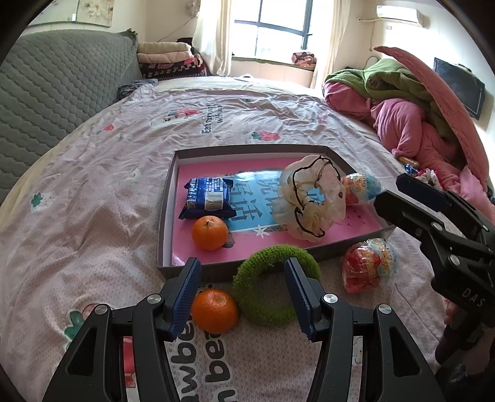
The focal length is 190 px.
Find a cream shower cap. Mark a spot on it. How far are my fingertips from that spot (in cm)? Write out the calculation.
Where the fingertips would meet: pixel (244, 262), depth ~ 13.1 cm
Cream shower cap: pixel (312, 203), depth ~ 21.7 cm
Ahead = object depth - fingertip depth = 21.7 - 13.1 = 8.6 cm
Right of the fingertips ~ 8.1 cm
Down from the fingertips ~ -4.6 cm
Distance = sqrt(ahead**2 + right**2 + down**2) = sqrt(8.6**2 + 8.1**2 + (-4.6)**2) = 12.7 cm
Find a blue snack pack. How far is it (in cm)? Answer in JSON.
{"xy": [208, 198], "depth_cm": 22.6}
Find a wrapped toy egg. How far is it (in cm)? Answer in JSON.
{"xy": [360, 189], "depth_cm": 22.8}
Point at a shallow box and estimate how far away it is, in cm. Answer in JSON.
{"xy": [167, 210], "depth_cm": 21.8}
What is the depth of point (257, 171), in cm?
31.6
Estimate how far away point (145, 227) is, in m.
0.22
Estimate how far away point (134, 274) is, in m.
0.17
